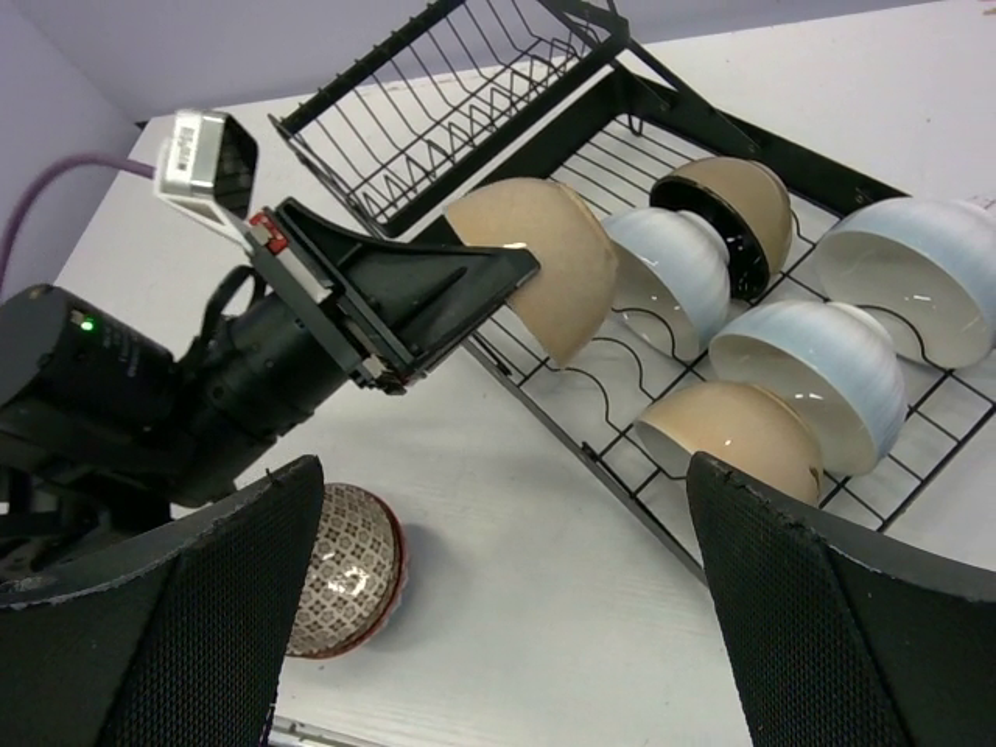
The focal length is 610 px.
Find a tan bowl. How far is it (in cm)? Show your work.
Position in the image: (545, 257)
Edges: (495, 184), (599, 326)
Span in pixels = √((599 − 495)² + (326 − 184)²) = 176 px
Physical span ≈ 9.0 cm
Distance from the camera = focal length × physical span / span in pixels = 610 × 9.0 / 176 = 31.2 cm
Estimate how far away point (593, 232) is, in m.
0.305
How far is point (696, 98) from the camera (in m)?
0.495
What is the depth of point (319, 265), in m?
0.271
